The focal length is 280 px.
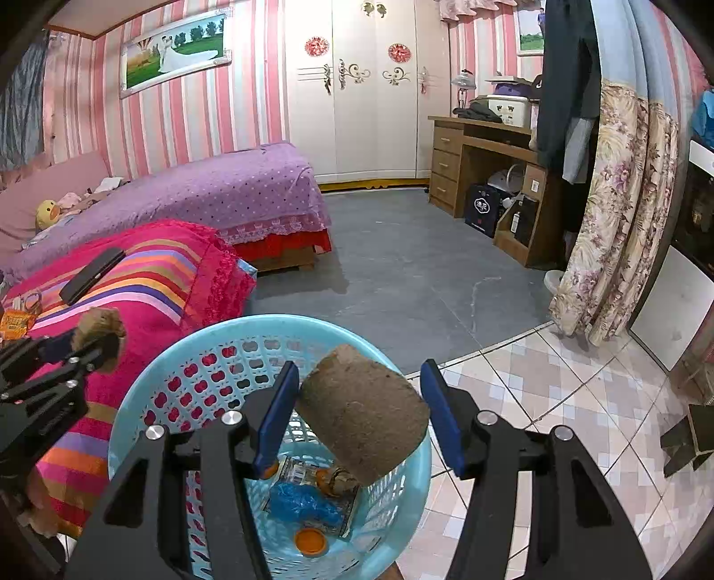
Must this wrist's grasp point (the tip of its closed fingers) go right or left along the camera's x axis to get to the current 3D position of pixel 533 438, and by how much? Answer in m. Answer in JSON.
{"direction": "right", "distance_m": 0.054}

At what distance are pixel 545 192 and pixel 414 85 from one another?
5.788ft

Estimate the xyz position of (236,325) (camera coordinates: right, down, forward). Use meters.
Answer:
(-0.117, 0.031, 0.246)

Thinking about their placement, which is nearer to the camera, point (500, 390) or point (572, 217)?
point (500, 390)

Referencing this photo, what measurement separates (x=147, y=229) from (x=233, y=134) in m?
2.561

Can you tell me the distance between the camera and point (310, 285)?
1188mm

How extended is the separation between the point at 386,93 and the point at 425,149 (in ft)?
2.257

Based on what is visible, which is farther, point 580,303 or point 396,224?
point 396,224

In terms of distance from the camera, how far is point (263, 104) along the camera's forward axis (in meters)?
2.221

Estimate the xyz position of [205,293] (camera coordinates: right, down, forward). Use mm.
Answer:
(-255, 1, 410)

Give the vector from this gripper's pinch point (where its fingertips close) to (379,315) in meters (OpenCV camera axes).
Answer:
(0.078, 0.047, 0.892)

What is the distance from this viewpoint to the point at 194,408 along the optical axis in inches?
9.16

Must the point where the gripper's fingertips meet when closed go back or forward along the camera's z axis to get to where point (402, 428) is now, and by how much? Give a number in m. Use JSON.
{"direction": "back", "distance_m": 0.036}

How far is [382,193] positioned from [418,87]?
1.147 meters

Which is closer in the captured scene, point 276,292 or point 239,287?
point 239,287

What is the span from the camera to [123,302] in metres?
0.260

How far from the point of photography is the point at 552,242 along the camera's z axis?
1.236m

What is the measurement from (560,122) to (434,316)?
0.991 metres

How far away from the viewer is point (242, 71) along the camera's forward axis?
1926 mm

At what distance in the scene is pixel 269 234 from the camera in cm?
105.4

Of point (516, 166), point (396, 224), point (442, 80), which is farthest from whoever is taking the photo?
point (442, 80)

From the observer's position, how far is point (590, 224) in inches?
24.54

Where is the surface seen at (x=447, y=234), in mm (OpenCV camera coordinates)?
(552, -365, 1625)

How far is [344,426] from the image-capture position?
0.325 feet

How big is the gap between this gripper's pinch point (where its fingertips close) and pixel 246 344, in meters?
0.175

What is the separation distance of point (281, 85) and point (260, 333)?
116.84 inches

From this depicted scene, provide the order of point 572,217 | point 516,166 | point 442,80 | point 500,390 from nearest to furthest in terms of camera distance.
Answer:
point 500,390
point 572,217
point 516,166
point 442,80
